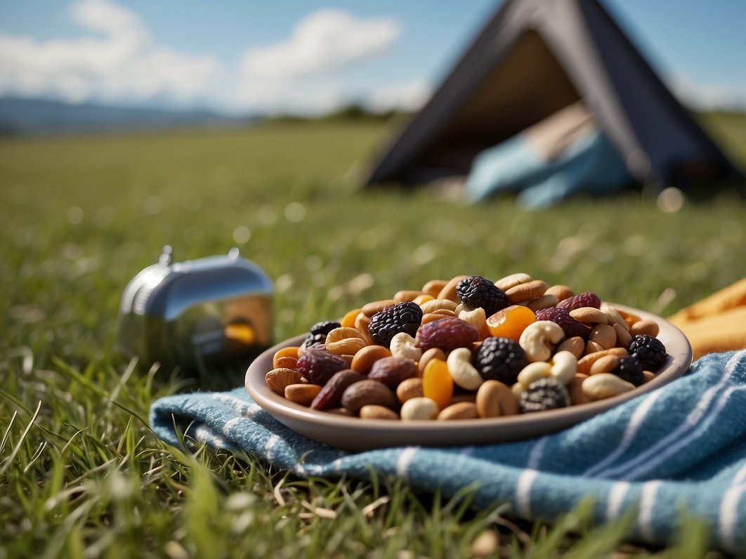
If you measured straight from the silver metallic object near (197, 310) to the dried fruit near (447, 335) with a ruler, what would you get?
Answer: I'd say 0.216 m.
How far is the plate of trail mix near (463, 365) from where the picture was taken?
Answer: Close to 0.453 m.
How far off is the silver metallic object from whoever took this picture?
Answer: Approximately 0.624 m.
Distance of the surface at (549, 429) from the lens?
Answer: Somewhere near 0.434 m.
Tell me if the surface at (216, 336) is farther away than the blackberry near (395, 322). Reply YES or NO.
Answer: YES
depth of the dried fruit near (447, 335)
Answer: Depth: 0.474 m.
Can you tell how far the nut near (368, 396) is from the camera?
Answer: Maybe 0.446 m.
